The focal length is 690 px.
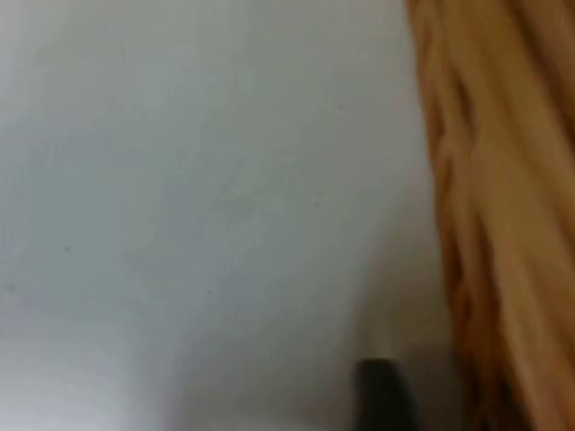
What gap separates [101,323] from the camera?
0.361ft

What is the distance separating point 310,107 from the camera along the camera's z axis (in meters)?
0.117

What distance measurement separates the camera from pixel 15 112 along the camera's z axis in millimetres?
101

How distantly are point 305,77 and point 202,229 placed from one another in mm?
31

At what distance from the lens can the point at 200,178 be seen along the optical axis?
0.112 meters

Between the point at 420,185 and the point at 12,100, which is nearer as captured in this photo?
the point at 12,100

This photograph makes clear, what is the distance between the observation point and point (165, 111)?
109 millimetres

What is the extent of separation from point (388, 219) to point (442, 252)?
1.1 centimetres

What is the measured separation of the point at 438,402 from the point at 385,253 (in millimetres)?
31

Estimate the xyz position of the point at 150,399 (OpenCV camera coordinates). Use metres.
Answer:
(-0.023, 0.030, 0.115)

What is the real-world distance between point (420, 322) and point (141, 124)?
6.2cm

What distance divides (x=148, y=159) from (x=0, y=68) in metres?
0.025

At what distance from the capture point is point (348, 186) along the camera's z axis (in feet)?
0.400

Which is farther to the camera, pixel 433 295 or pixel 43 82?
pixel 433 295

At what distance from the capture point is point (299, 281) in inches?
4.76

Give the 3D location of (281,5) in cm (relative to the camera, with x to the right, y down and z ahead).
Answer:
(-0.1, -3.4, 11.3)

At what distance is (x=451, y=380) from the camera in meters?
0.131

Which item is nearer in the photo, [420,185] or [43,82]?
[43,82]

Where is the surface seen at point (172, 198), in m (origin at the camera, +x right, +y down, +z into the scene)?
(-0.019, -0.003, 0.111)

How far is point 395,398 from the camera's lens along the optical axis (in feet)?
0.394
